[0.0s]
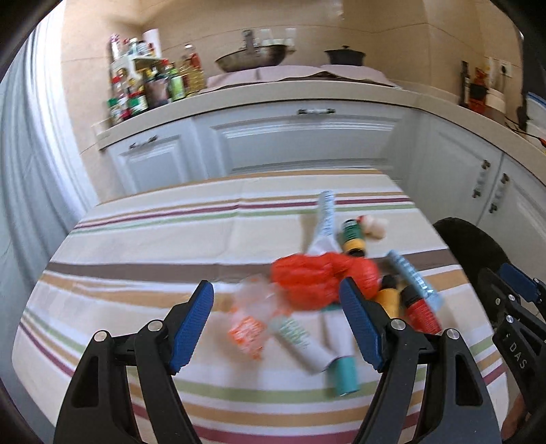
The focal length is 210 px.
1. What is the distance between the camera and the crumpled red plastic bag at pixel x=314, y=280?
6.8 inches.
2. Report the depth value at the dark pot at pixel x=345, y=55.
24.7 inches.
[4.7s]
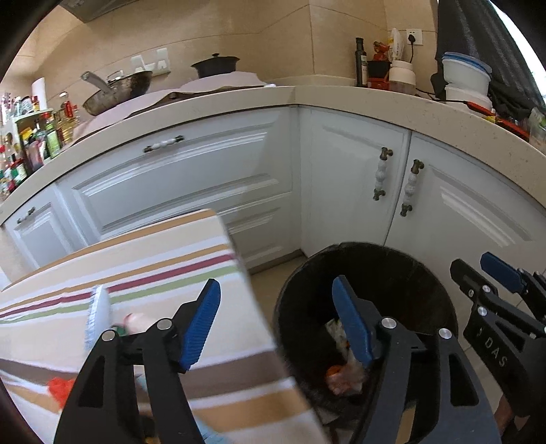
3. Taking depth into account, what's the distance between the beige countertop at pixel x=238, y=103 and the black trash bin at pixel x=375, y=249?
19.6 inches.
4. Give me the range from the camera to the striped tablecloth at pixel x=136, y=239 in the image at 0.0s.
11.5 inches.
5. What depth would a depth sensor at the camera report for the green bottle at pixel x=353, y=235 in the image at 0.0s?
8.9 inches.
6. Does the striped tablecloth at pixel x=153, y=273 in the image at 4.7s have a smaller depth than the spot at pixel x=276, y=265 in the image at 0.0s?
No.
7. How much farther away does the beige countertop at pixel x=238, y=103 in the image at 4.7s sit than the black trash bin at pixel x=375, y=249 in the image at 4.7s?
6.6 inches.
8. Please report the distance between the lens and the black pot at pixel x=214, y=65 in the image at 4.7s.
23.3 inches.
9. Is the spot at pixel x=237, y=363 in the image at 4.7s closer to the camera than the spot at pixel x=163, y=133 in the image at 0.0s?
Yes.
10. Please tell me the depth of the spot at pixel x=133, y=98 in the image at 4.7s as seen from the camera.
20.2 inches.
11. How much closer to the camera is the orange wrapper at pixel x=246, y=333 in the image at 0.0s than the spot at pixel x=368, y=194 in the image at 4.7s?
12.7 inches.
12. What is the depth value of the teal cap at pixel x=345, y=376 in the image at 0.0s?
4.8 inches.
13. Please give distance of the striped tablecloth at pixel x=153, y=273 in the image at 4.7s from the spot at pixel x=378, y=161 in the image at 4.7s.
18.0 inches.
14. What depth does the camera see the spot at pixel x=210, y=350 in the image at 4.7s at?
5.9 inches.
